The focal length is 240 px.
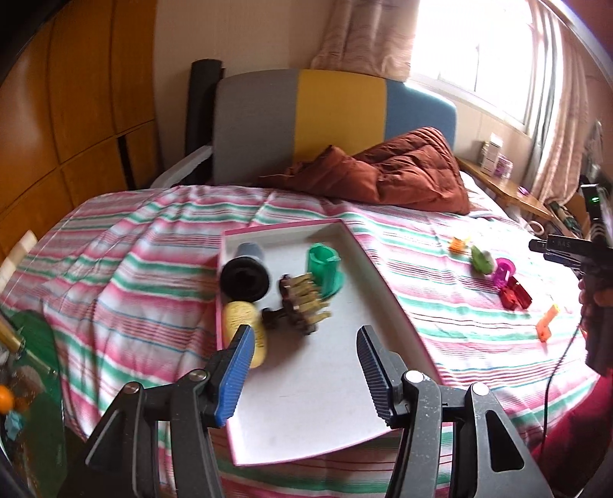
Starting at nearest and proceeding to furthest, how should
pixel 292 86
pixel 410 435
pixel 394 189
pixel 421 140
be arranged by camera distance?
pixel 410 435 → pixel 394 189 → pixel 421 140 → pixel 292 86

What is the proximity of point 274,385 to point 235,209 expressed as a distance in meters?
0.339

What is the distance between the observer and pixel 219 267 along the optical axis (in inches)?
10.90

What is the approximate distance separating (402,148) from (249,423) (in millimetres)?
763

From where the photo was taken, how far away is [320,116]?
83.6 cm

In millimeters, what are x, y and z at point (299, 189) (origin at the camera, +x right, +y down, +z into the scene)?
(-11, -169, 488)

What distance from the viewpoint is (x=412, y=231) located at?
1.386 ft

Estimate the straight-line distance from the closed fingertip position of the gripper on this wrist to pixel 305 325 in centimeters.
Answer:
9.0

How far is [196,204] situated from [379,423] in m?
0.500

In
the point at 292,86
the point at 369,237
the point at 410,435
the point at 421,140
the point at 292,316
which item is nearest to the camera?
the point at 410,435

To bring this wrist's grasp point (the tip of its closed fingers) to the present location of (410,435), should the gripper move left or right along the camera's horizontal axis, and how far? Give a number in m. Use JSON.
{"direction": "right", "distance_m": 0.029}

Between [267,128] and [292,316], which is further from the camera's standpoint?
[267,128]

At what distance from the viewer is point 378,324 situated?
257 millimetres

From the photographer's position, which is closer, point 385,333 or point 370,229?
point 385,333

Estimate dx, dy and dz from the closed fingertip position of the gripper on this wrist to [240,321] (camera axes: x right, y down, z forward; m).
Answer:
(-0.061, 0.017, 0.086)

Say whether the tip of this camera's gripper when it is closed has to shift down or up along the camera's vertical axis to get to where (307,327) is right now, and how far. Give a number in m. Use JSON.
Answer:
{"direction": "down", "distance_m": 0.022}

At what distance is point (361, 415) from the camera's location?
0.180 metres

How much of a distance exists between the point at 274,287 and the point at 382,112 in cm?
93.6

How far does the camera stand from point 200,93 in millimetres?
830

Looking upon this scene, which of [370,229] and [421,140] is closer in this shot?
[370,229]

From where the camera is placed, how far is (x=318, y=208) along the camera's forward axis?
462 mm

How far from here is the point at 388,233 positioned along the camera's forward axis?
408 mm

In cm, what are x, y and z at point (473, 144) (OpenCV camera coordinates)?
(107.3, -77.8, 104.9)

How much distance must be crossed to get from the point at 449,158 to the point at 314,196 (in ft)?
1.466

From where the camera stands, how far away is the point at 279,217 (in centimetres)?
41.9

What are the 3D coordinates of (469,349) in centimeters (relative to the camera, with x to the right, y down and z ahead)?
(20.9, 10.3, 23.1)

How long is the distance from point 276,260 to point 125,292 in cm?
23.8
